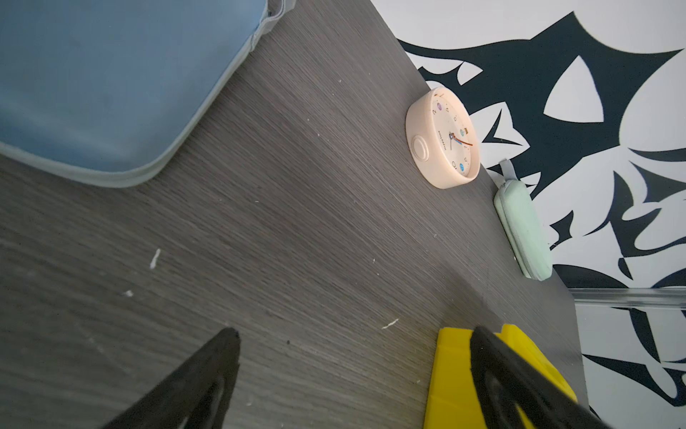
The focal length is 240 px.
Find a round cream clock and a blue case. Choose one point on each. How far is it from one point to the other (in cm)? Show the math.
Round cream clock: at (439, 136), depth ~ 30.9 cm
Blue case: at (115, 73), depth ~ 10.0 cm
Difference across the image ~ 21.9 cm
Depth difference = 30.9 - 10.0 = 20.9 cm
Distance = sqrt(difference across the image**2 + depth difference**2) = sqrt(21.9**2 + 20.9**2) = 30.3 cm
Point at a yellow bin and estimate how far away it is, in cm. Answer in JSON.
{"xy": [453, 408], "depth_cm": 20.8}
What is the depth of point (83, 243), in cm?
11.1
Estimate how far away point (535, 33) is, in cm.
32.7
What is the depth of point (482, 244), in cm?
38.8
